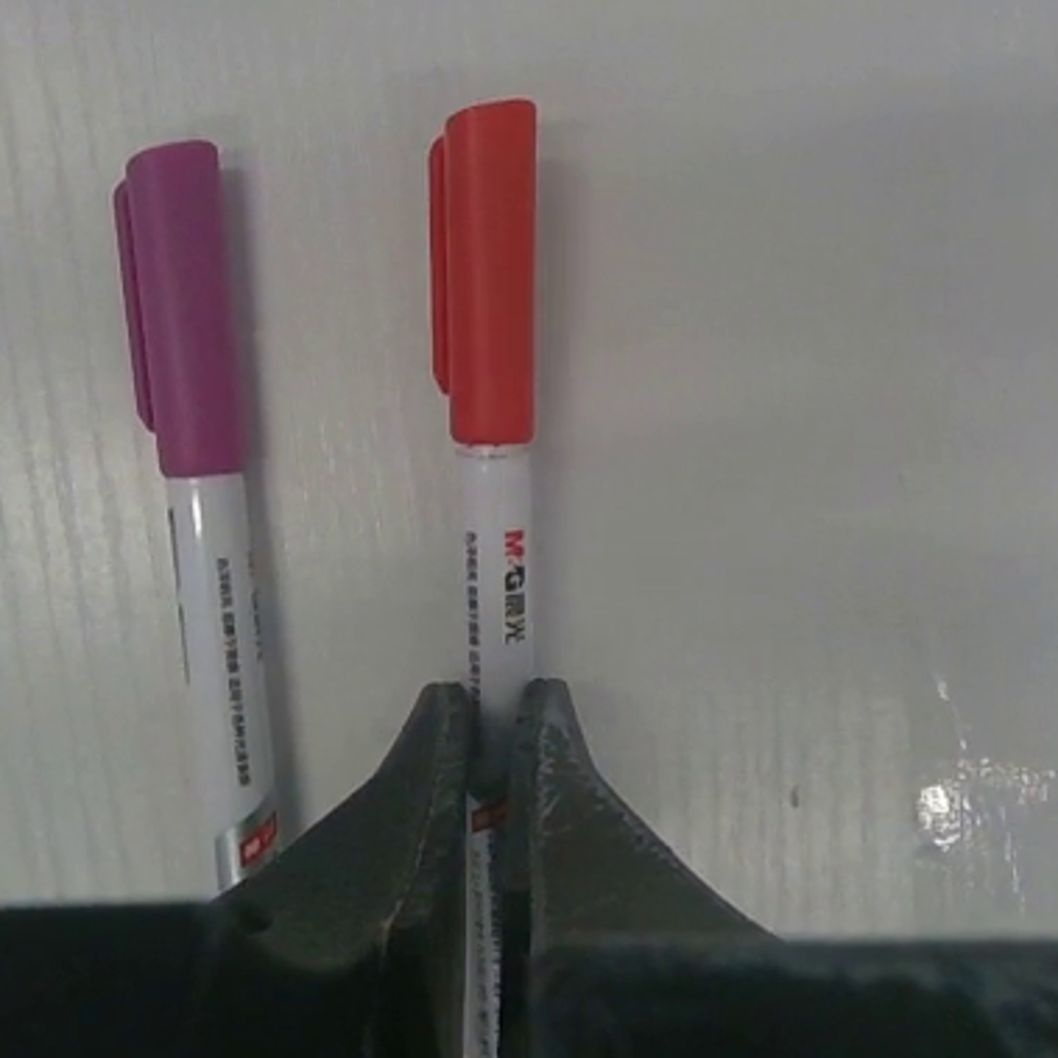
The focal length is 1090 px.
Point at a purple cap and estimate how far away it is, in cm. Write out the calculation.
Pixel: (171, 191)
Edge pixels: (163, 145), (191, 476)
Size in pixels = √((191 - 163)² + (476 - 145)²) = 332 px
Physical size ≈ 4.1 cm
Distance from the camera = focal length × physical size / size in pixels = 1090 × 4.1 / 332 = 13.5 cm
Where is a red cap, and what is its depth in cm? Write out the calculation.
Pixel: (481, 163)
Edge pixels: (482, 104), (482, 442)
Size in pixels = 442 - 104 = 338 px
Physical size ≈ 4.0 cm
Distance from the camera = focal length × physical size / size in pixels = 1090 × 4.0 / 338 = 12.9 cm
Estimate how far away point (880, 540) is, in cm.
15.9
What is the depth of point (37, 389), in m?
0.145
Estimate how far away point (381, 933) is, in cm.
7.0
